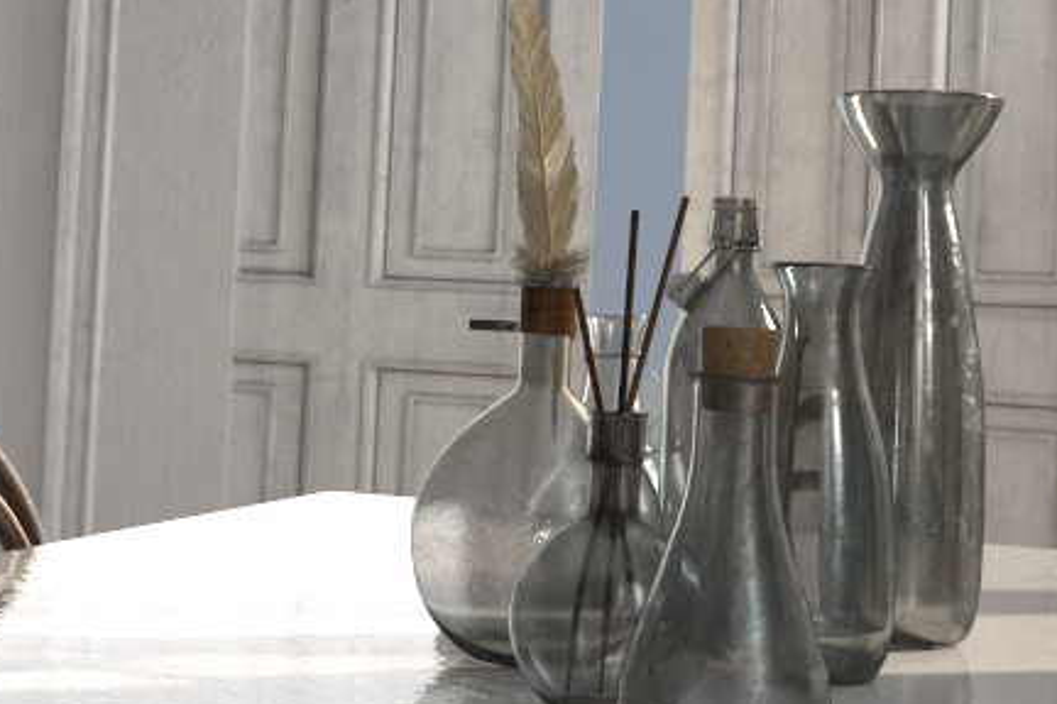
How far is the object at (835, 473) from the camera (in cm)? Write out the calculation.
Edge pixels: (813, 263), (853, 683)
True span ≈ 26.3 cm
Span in the image = √((853 − 813)² + (683 − 263)²) = 422 px
Focal length ≈ 2170 px
Distance = focal length × true span / span in the image = 2170 × 26.3 / 422 = 135.2 cm
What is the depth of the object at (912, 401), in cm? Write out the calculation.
Edge pixels: (919, 89), (919, 643)
True span ≈ 39.2 cm
Span in the image = 643 − 89 = 554 px
Distance = focal length × true span / span in the image = 2170 × 39.2 / 554 = 153.5 cm
